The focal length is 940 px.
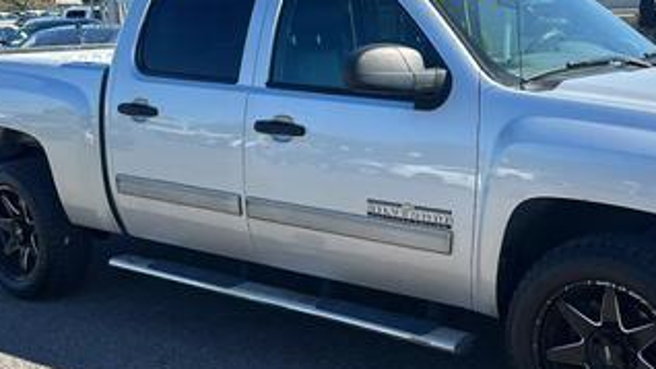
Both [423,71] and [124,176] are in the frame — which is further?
[124,176]

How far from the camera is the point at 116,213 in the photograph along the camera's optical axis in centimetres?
514

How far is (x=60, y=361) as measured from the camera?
4.76 m

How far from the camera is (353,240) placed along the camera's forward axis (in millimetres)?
3986

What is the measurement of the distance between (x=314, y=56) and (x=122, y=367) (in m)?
1.75

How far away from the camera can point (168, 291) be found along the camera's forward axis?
581 centimetres

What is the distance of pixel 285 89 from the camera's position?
4.20 m

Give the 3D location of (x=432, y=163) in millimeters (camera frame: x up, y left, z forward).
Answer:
(81, -407, 3633)

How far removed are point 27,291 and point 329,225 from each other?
2401 mm

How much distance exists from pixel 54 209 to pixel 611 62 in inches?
127

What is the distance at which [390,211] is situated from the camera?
3.80 meters

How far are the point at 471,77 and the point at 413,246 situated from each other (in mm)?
723

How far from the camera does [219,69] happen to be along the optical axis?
452 centimetres

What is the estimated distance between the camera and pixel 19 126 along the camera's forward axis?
5576 millimetres

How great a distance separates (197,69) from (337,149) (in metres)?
1.05

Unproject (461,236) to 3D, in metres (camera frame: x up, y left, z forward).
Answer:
(-0.20, -0.52, 3.60)

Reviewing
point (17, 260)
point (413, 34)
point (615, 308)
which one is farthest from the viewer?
point (17, 260)

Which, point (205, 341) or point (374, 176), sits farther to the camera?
point (205, 341)

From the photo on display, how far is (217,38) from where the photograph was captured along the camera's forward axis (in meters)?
4.59

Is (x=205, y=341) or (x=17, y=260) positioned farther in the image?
(x=17, y=260)

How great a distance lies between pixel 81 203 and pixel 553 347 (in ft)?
9.54

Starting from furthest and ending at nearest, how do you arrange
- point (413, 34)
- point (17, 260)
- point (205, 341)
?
1. point (17, 260)
2. point (205, 341)
3. point (413, 34)

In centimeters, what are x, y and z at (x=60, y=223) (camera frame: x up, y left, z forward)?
(-22, 149, 552)
